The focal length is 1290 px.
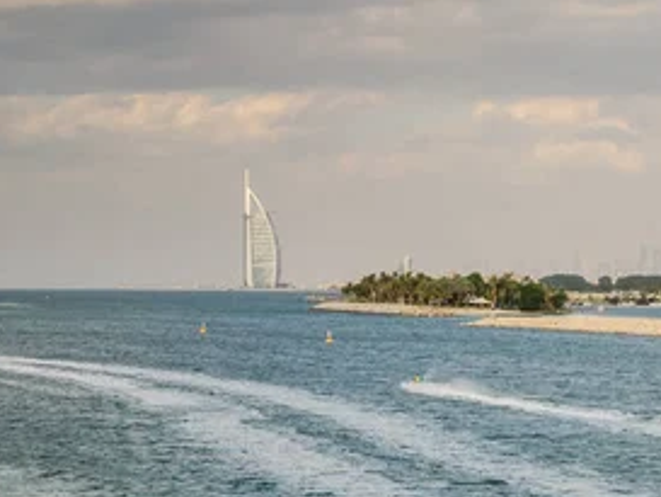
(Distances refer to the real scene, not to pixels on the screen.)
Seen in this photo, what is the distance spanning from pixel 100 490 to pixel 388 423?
29002 mm

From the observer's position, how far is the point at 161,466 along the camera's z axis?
191ft

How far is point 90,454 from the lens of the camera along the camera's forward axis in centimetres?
6248

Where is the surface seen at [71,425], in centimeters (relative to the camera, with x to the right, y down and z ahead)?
(-1528, 1044, 7576)

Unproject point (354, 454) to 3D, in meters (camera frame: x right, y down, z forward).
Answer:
(1.18, 10.09, 63.11)

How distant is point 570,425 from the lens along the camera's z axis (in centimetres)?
7619

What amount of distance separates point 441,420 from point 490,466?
65.0 feet

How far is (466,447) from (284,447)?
9.31 metres

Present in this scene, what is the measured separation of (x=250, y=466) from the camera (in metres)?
59.0

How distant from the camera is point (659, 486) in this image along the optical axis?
53.5 metres

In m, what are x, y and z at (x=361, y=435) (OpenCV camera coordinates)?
(1.73, 10.30, 71.06)

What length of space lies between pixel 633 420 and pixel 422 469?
81.2 ft

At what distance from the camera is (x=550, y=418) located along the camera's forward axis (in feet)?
263

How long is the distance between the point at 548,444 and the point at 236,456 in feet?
54.6

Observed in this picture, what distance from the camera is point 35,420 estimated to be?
78106 millimetres

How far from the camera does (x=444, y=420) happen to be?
7893 cm

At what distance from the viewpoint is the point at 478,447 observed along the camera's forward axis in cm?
6618

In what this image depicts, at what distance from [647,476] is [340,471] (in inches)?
528
